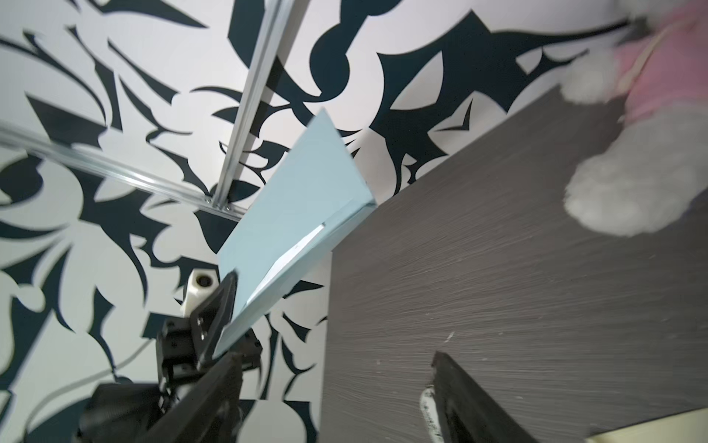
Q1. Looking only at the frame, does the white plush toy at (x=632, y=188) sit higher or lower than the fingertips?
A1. higher

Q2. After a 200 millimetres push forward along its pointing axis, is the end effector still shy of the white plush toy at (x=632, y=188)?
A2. no

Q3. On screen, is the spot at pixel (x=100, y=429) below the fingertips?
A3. yes

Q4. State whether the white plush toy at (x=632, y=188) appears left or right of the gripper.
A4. right

